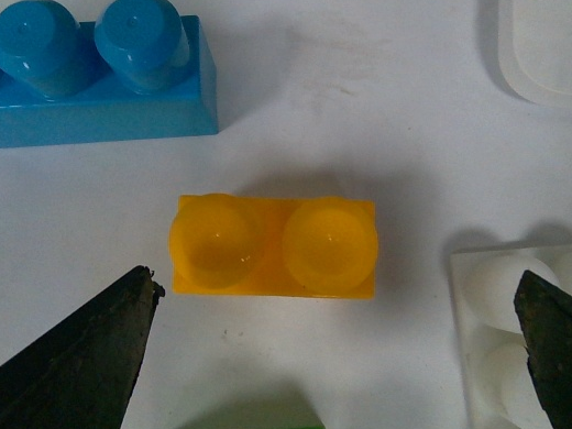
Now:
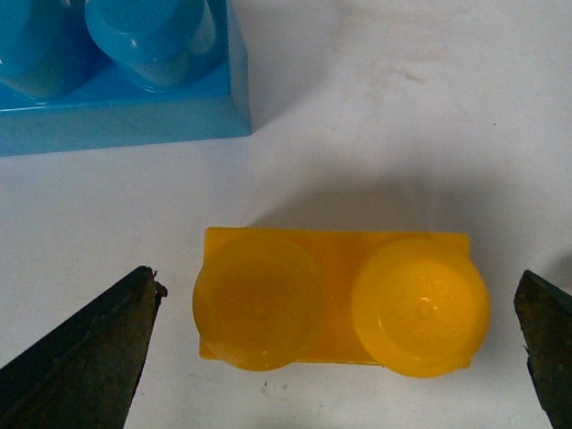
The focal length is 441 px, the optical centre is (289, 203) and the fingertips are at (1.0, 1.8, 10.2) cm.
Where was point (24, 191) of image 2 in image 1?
[29, 177]
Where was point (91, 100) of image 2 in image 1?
[92, 100]
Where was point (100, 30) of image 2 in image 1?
[105, 46]
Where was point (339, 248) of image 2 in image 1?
[279, 209]
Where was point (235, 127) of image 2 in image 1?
[206, 125]
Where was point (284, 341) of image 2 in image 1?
[232, 266]
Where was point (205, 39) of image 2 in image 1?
[182, 56]
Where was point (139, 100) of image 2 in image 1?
[130, 100]
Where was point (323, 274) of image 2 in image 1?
[265, 225]
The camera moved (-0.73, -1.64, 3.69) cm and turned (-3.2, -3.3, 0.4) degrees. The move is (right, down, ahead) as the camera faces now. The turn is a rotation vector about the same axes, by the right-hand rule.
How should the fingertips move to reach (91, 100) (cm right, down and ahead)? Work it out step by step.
Same point in image 1: (92, 100)
Lens distortion: small
Corrected for the turn = (92, 100) rotated by (3.2, 3.3, -0.4) degrees = (118, 78)
Disparity in x = 118 - 91 = 27 px
Pixels from centre = 118 - 289 = -171 px
Depth = (focal length * move right - pixels from centre * move ahead) / disparity = (441 * (-0.73) - (-171) * 3.69) / 27 = (-321.93 - (-630.99)) / 27 = 309.06 / 27 = 11.4 cm
Right of the camera = (x - centre x) * depth / focal length = (91 - 289) * 11.4 / 441 = -5.1 cm
Down from the camera = (y - centre y) * depth / focal length = (100 - 203) * 11.4 / 441 = -2.7 cm
Offset = (right, down, depth) - fingertips = (-5.1, -2.7, 11.4) - (1.0, 1.8, 10.2) = (-6.1, -4.5, 1.2) cm
Would the fingertips close on that exact spot? no
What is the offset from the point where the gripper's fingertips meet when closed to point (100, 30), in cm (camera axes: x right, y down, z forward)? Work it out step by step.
Same point in image 1: (105, 46)
Lens distortion: small
Corrected for the turn = (105, 46) rotated by (3.2, 3.3, -0.4) degrees = (129, 23)
Disparity in x = 129 - 100 = 29 px
Pixels from centre = 129 - 289 = -160 px
Depth = (focal length * move right - pixels from centre * move ahead) / disparity = (441 * (-0.73) - (-160) * 3.69) / 29 = (-321.93 - (-590.4)) / 29 = 268.47 / 29 = 9.3 cm
Right of the camera = (x - centre x) * depth / focal length = (100 - 289) * 9.3 / 441 = -4.0 cm
Down from the camera = (y - centre y) * depth / focal length = (30 - 203) * 9.3 / 441 = -3.6 cm
Offset = (right, down, depth) - fingertips = (-4.0, -3.6, 9.3) - (1.0, 1.8, 10.2) = (-5.0, -5.4, -0.9) cm
Would the fingertips close on that exact spot? no
